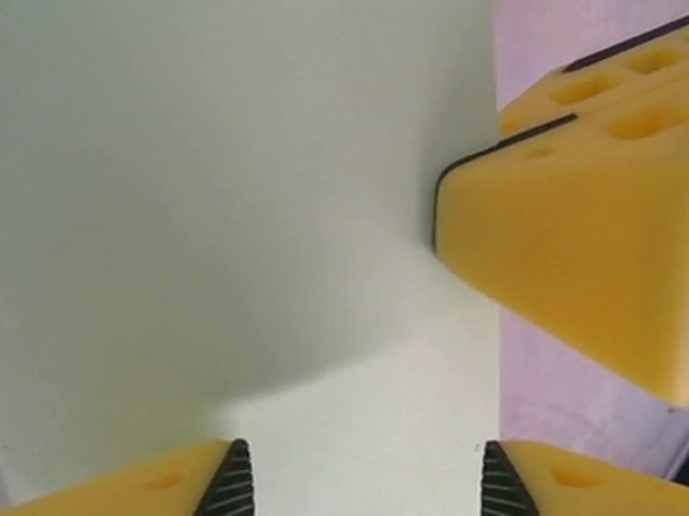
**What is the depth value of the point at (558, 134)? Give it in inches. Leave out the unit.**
3.9

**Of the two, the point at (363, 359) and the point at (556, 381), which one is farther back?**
point at (556, 381)

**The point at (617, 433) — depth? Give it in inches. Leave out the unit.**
14.2

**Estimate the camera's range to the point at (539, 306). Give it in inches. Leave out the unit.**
3.8

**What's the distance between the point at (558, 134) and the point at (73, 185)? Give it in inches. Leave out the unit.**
2.6

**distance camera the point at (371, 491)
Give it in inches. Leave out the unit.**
4.7

